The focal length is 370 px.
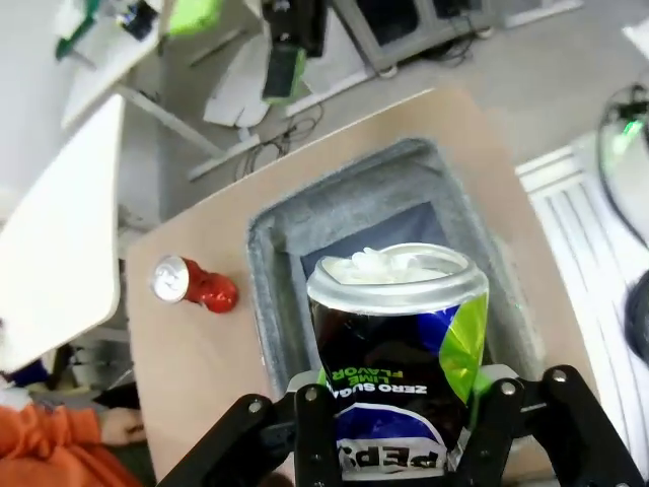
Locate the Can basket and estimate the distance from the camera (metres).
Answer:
(266,294), 0.376 metres

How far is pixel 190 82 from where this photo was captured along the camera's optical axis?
6.384 feet

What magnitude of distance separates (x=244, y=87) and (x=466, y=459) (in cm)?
182.0

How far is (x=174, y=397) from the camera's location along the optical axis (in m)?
0.46

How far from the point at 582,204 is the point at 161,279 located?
21.08 inches

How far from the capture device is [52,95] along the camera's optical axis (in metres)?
1.49

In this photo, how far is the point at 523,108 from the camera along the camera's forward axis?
109.3 cm

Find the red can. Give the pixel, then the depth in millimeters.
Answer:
[195,287], 388 millimeters

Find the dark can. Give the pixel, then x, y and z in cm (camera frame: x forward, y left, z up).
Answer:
[390, 336], at (9.4, -1.7, -2.3)

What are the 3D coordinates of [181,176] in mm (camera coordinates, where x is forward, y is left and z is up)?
(1753, 730, 371)

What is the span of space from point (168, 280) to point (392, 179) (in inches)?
10.09

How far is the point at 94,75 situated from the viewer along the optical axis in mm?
1004

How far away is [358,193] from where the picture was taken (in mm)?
381

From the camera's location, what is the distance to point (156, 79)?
7.017ft

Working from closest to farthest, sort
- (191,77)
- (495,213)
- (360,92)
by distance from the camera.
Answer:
(495,213), (360,92), (191,77)

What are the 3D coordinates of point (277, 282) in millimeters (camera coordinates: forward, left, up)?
(407, 53, -38)

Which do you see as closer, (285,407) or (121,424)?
(285,407)

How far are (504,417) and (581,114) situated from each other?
1.34 meters

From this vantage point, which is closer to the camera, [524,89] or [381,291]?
[381,291]

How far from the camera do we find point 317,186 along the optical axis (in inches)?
14.56
